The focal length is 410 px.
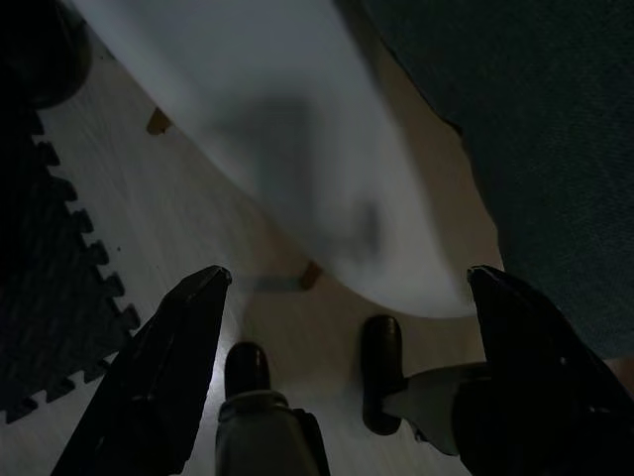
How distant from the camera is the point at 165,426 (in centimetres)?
7.0

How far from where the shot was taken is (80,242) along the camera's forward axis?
586mm

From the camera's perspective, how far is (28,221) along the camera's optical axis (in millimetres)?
573

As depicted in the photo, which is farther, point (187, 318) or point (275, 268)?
point (275, 268)

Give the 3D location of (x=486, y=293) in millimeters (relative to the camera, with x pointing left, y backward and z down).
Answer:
(-42, -102, 14)

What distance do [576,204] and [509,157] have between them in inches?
1.37

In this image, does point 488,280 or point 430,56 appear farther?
point 430,56

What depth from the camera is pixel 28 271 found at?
1.828ft

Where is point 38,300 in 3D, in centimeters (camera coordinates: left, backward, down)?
(38.9, -55.4, 9.0)

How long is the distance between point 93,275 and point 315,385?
370 millimetres

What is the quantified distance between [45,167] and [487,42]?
0.64 m

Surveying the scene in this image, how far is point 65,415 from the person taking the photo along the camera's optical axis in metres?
0.56

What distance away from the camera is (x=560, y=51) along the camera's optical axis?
15.3cm

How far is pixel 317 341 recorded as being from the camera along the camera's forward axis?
642mm

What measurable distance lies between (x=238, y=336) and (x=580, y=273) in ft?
1.73

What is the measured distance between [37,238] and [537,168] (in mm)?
636

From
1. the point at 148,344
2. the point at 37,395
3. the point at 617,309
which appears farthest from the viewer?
the point at 37,395

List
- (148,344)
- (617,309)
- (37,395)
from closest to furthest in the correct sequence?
1. (148,344)
2. (617,309)
3. (37,395)

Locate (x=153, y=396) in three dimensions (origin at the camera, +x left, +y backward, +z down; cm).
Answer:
(2.8, -6.7, 2.7)

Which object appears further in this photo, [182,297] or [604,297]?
[604,297]

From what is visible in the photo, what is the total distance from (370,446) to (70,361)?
45.8cm

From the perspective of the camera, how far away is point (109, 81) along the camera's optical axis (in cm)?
64.8

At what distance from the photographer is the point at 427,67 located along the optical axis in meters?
0.21
